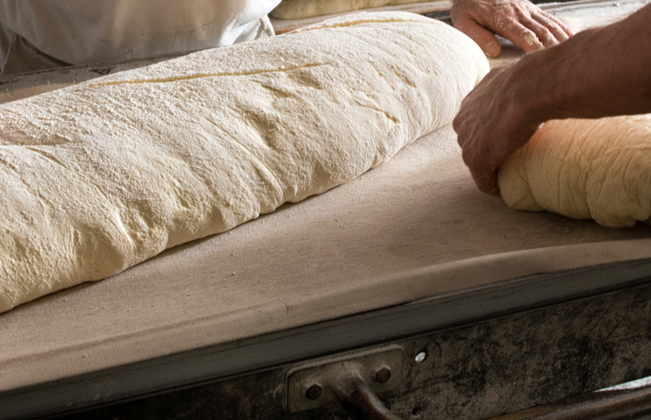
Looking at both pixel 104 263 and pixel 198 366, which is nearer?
pixel 198 366

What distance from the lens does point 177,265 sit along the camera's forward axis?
3.88 feet

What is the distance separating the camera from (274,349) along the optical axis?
0.96 meters

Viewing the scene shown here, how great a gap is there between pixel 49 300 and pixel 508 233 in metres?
0.66

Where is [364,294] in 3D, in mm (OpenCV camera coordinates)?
(49, 105, 1043)

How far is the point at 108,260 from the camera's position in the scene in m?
1.14

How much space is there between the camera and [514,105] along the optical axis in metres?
1.26

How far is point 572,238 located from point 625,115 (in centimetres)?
20

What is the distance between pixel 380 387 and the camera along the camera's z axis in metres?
1.01

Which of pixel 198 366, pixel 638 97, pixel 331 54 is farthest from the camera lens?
pixel 331 54

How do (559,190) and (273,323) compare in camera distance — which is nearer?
(273,323)

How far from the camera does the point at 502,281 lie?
3.52 feet

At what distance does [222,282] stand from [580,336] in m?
0.48

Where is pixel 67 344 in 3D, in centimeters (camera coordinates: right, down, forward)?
(-31, 16, 98)

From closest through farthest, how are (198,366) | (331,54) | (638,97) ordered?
(198,366) < (638,97) < (331,54)

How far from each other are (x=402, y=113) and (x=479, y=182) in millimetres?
210

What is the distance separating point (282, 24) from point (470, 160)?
1.97 meters

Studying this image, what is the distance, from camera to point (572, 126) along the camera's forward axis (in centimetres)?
136

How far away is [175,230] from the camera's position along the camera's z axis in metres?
1.20

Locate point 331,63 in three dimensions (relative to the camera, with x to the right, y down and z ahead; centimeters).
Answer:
(1, -26, 147)

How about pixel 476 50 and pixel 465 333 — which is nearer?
pixel 465 333

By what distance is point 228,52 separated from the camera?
1544 millimetres

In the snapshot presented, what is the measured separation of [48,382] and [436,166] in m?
0.81
